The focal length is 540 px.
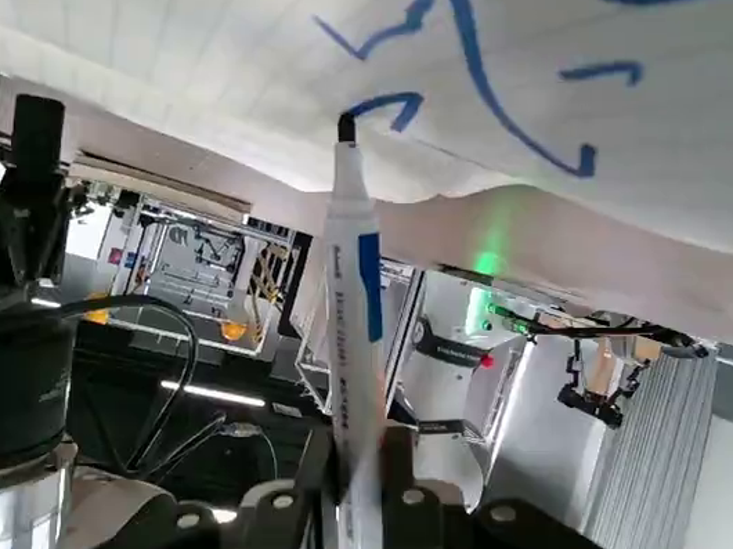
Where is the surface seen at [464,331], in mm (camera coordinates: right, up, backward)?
(153, -88, -833)

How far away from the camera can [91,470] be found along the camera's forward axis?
35.6 cm

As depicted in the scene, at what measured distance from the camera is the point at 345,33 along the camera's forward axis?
3.11 inches

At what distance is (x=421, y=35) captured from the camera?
2.85 inches

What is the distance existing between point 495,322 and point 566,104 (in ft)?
2.548

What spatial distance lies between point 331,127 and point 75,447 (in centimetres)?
23.6

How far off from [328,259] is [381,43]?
58mm

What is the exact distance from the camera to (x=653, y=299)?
38.8 centimetres

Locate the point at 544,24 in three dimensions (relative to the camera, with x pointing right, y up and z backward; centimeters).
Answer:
(2.1, 2.9, -6.0)

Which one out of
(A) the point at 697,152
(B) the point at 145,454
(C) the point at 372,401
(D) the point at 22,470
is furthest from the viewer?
(B) the point at 145,454

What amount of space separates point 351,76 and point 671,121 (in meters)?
0.053

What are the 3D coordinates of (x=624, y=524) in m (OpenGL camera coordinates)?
(1.442, -1.401, -2.935)

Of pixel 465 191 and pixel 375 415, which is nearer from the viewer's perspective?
pixel 375 415

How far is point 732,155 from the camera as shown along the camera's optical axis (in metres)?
0.080

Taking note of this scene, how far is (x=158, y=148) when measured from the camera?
1.363ft

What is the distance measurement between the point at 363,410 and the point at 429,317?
0.742 meters

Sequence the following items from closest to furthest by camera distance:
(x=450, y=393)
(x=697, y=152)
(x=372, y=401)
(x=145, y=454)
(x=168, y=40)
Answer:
(x=697, y=152)
(x=168, y=40)
(x=372, y=401)
(x=145, y=454)
(x=450, y=393)

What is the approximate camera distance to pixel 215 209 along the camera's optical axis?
0.797 m

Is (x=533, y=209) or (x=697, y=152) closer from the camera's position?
(x=697, y=152)

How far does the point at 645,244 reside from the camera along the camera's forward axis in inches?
8.26

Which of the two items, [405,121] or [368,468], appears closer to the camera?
[405,121]

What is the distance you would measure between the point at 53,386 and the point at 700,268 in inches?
11.62

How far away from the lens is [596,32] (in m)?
0.059
